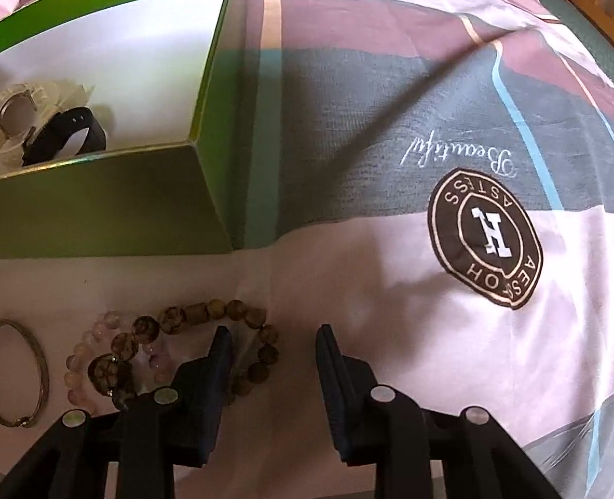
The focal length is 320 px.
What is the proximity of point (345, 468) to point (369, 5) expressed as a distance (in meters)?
0.355

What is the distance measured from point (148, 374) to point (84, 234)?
2.51 inches

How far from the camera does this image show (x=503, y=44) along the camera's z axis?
0.702 ft

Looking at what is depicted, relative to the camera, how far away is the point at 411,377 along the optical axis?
120mm

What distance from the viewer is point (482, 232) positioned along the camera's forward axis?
0.502ft

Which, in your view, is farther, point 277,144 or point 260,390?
point 277,144

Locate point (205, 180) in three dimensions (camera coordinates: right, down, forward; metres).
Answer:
(-0.028, -0.020, 0.086)

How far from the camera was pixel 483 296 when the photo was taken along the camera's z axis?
0.449 feet

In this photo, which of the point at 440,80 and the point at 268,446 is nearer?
the point at 268,446

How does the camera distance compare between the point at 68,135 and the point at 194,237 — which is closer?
the point at 194,237

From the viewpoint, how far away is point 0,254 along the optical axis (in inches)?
4.50

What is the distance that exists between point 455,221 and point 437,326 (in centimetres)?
5.8

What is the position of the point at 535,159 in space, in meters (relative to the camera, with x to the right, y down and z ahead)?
(0.170, -0.066, 0.183)

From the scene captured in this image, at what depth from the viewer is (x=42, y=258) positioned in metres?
0.126

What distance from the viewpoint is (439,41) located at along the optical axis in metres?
0.226

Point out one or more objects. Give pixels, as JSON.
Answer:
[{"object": "bangle", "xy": [11, 373]}]

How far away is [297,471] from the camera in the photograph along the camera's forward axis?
10.4cm

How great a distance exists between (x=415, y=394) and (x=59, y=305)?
16.8cm
